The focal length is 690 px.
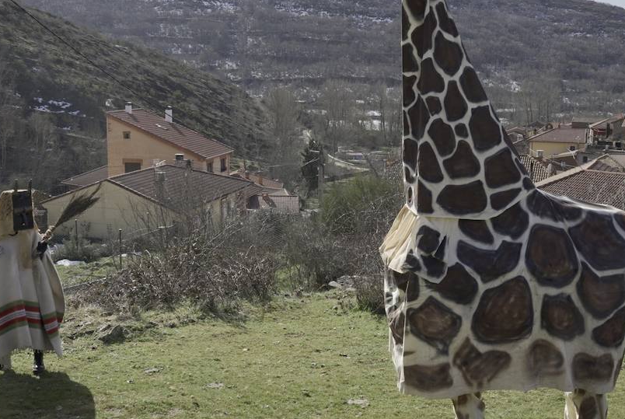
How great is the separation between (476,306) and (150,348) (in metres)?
5.35

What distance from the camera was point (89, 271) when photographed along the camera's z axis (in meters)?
18.0

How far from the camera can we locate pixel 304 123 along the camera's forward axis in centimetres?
5183

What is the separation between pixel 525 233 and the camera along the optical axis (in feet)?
13.6

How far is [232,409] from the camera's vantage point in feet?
20.8

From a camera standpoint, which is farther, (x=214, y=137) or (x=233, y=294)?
(x=214, y=137)

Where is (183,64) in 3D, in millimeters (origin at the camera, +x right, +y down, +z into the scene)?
(-10652, -12126, 58230)

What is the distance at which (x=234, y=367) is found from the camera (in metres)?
7.72

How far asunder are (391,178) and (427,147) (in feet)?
43.3

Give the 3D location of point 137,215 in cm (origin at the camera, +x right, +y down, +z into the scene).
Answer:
(-426, 14, 1742)

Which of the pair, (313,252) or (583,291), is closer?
(583,291)

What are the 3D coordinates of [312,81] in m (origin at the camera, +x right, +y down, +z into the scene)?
(0.00, -14.61, 78.67)

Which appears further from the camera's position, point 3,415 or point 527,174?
point 3,415

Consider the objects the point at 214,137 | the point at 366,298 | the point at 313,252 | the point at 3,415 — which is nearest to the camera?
the point at 3,415

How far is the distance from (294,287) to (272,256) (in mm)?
854

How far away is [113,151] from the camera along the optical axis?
99.3 feet

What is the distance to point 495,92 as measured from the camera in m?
75.2

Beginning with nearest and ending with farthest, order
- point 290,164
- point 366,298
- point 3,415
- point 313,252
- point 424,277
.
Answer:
point 424,277 → point 3,415 → point 366,298 → point 313,252 → point 290,164

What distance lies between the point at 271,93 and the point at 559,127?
20224 mm

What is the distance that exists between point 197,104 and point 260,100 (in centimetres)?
1661

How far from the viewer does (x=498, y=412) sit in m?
6.11

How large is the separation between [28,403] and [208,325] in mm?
3672

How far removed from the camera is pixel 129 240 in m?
17.4
